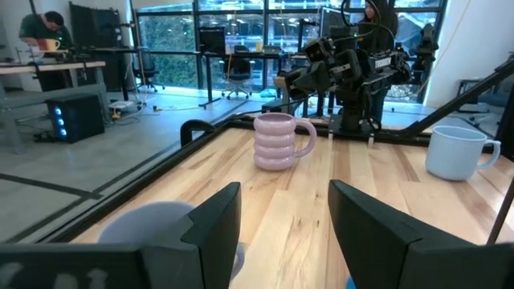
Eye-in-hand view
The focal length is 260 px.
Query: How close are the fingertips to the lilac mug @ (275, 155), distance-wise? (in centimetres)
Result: 41.4 centimetres
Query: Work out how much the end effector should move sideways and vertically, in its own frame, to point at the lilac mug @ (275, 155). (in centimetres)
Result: right 2.1 centimetres, down 13.9 centimetres
